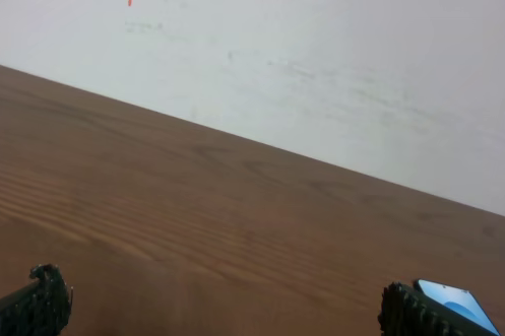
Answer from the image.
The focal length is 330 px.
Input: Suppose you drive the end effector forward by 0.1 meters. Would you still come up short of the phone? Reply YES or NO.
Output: YES
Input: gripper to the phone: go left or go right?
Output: right
